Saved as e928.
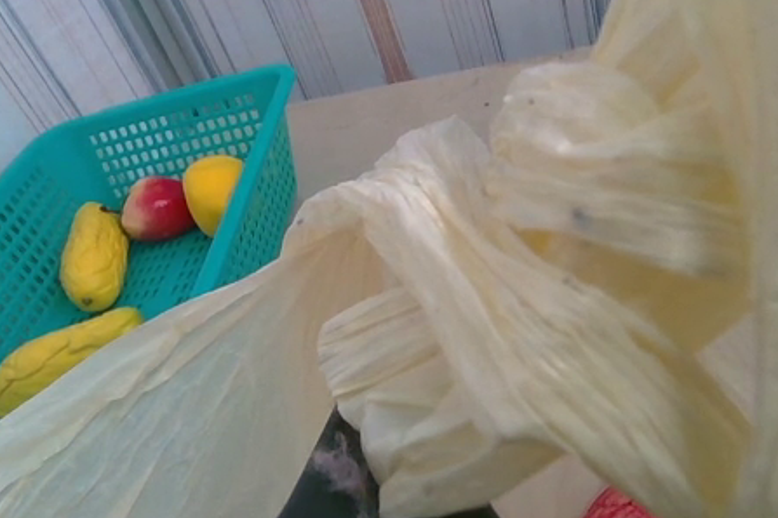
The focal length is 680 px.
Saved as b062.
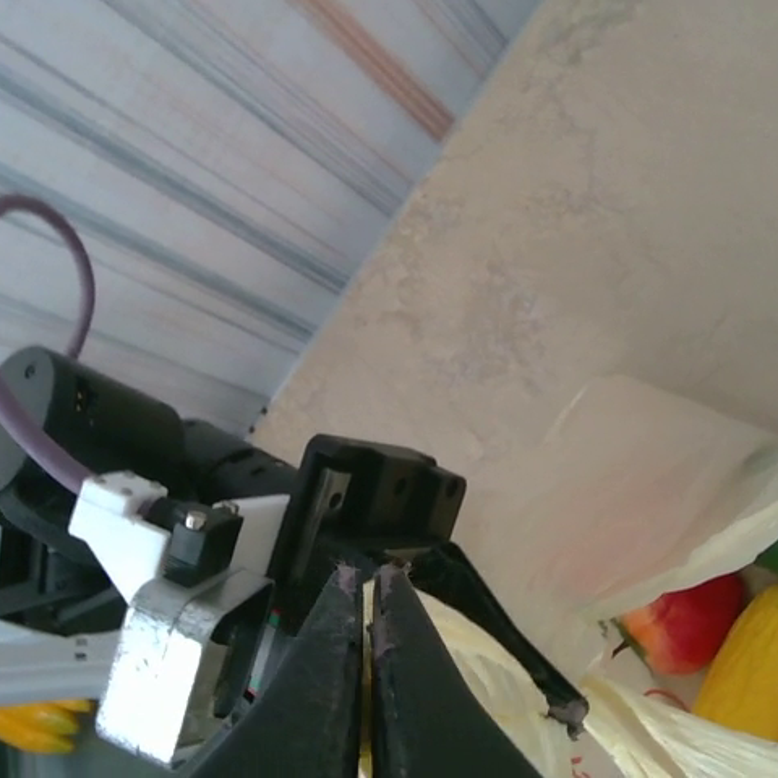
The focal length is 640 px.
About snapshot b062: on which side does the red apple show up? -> Right
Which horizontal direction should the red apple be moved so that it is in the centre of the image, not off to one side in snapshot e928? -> Right
